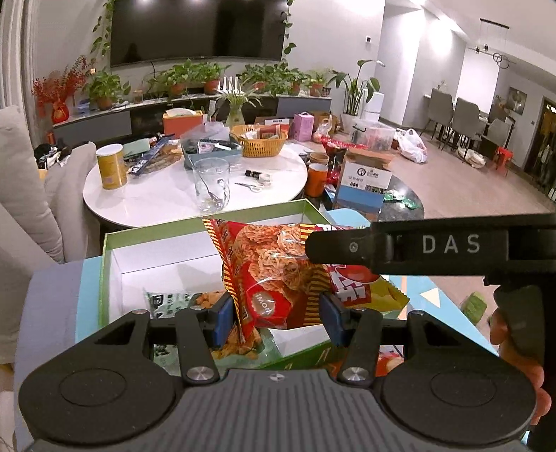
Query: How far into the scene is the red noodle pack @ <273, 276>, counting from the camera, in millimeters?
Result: The camera is 143 mm from the red noodle pack @ <273, 276>.
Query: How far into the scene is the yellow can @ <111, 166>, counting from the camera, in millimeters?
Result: The camera is 637 mm from the yellow can @ <111, 166>.
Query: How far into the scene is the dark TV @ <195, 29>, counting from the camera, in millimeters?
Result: The camera is 1744 mm from the dark TV @ <195, 29>.
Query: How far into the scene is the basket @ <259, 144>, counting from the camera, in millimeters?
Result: The camera is 876 mm from the basket @ <259, 144>.
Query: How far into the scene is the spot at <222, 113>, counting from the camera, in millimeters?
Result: The camera is 1094 mm from the spot at <222, 113>.
